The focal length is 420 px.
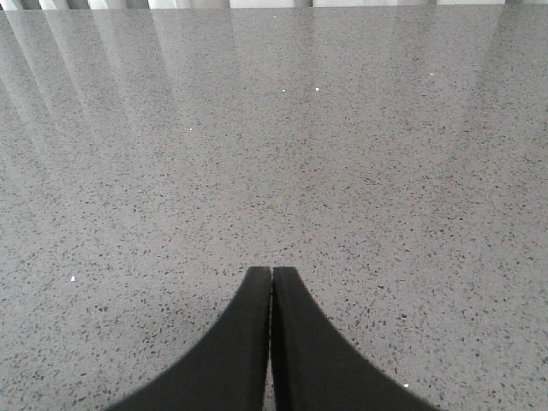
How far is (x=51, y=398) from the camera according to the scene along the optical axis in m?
0.239

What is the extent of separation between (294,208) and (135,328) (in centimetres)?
14.7

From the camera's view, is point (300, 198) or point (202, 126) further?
point (202, 126)

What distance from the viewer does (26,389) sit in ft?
0.798

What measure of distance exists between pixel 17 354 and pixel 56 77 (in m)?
0.378

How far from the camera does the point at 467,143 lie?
39.2 centimetres

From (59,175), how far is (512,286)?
1.231ft

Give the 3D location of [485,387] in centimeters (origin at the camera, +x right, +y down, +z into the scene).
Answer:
(11.7, 10.5, 23.2)

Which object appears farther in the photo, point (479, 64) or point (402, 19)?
point (402, 19)

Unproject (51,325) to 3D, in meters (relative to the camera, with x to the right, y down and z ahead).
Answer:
(-0.141, 0.084, 0.274)

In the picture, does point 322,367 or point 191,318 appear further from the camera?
point 191,318

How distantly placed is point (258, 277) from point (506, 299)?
23.0 centimetres

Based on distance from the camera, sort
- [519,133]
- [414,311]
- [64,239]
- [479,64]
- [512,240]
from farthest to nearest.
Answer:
1. [479,64]
2. [519,133]
3. [64,239]
4. [512,240]
5. [414,311]

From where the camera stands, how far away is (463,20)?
59.4 centimetres

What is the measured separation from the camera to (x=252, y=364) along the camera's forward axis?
69 millimetres

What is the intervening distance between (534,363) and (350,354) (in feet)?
0.738

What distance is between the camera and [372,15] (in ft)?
2.050

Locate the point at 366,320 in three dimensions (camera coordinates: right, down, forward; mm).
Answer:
(59, 78, 264)

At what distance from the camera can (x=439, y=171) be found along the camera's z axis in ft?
1.199

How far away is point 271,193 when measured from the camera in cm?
35.7

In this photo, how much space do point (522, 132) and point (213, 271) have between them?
1.037 ft

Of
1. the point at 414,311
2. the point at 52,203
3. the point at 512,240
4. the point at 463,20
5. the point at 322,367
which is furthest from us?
the point at 463,20

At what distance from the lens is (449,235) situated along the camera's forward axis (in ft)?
1.024
